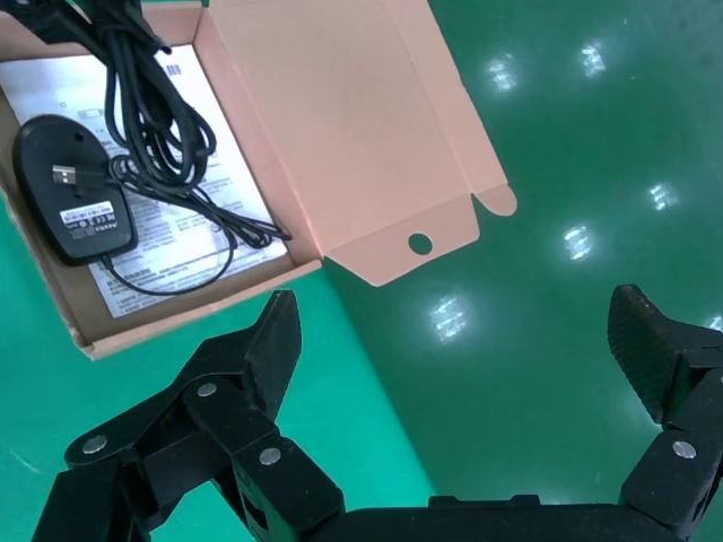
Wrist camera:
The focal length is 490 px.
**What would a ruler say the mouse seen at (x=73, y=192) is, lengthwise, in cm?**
Approx. 11.2 centimeters.

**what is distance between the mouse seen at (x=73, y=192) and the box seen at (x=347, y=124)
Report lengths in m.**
Approx. 0.219 meters.

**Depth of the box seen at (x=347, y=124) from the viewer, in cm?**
Approx. 44.0 centimeters.

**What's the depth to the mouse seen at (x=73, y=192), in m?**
Approx. 0.358 meters.

